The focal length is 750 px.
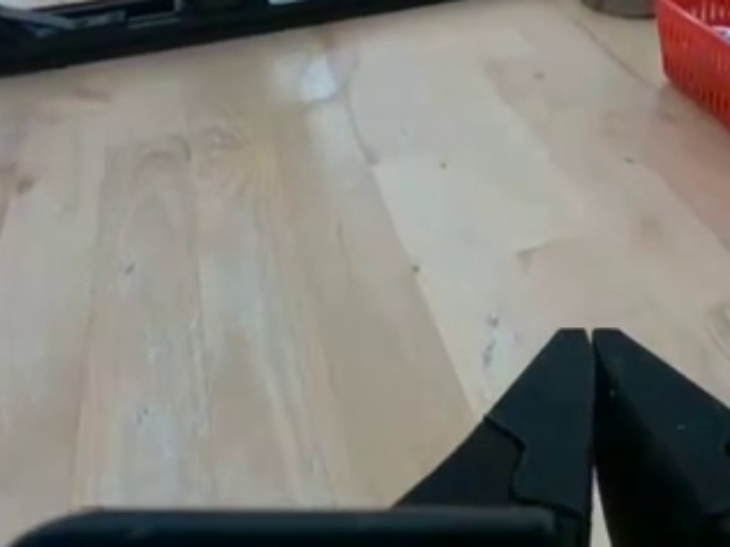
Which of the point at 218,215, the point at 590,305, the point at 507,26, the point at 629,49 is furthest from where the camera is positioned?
the point at 507,26

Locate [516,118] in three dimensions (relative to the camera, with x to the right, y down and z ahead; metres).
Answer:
(0.090, -0.092, 0.436)

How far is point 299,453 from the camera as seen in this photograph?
0.925 ft

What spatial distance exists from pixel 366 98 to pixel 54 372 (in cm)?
24.3

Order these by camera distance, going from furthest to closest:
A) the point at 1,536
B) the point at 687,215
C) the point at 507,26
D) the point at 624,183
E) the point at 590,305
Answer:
the point at 507,26, the point at 624,183, the point at 687,215, the point at 590,305, the point at 1,536

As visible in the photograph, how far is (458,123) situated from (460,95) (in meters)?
0.036

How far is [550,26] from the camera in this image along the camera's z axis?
52.8 cm

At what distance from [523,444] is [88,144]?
0.453 meters

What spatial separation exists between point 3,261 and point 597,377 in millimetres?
369

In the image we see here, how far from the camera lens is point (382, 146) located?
0.433m

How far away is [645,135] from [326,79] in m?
0.215

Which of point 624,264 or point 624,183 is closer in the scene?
point 624,264

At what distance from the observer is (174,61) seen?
0.553 m

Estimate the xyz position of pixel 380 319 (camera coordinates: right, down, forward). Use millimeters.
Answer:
(8, 19, 327)

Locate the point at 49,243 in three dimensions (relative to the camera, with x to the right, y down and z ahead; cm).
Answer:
(-15.1, -1.6, 40.3)

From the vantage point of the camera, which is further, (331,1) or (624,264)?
(331,1)

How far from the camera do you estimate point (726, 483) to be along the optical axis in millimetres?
59

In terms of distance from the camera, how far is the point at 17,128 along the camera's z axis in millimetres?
503

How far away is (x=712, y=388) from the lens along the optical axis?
269 millimetres

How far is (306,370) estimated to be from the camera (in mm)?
313

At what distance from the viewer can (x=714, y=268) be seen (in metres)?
0.316

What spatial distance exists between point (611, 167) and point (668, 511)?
347 mm

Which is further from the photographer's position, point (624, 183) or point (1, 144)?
point (1, 144)
